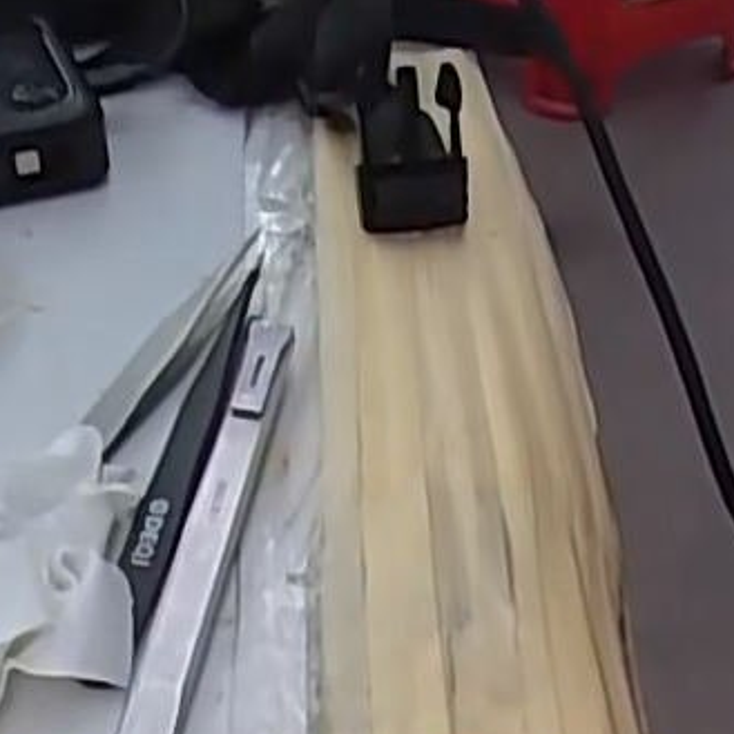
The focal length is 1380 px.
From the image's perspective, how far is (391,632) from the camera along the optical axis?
273mm

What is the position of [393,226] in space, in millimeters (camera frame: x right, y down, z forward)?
(7, -38, 379)

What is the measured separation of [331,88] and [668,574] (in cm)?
96.5

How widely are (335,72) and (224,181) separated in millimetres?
49

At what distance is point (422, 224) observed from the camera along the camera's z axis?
0.380 meters

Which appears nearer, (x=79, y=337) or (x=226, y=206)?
(x=79, y=337)

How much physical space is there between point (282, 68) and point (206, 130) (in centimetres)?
3.1

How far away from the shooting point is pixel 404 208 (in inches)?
14.79

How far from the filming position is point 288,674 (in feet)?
0.886

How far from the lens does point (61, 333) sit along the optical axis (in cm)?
35.6

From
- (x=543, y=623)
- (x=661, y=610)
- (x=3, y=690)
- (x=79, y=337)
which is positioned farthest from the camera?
(x=661, y=610)

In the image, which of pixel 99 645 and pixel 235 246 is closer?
pixel 99 645

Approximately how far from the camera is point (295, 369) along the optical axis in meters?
0.335

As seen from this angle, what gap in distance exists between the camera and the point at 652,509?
1276 mm

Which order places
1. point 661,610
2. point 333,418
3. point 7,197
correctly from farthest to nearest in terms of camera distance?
point 661,610
point 7,197
point 333,418

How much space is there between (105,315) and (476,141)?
13.3cm

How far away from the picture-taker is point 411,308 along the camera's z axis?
1.158ft

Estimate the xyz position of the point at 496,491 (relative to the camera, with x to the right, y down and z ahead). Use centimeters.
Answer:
(2.8, 2.7, 30.0)

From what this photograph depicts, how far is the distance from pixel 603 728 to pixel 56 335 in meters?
0.175

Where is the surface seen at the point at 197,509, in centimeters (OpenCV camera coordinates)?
(-3.6, 3.1, 29.5)

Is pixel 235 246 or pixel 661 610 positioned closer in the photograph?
pixel 235 246

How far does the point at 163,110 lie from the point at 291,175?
0.054 metres

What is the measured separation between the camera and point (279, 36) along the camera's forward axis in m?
0.452
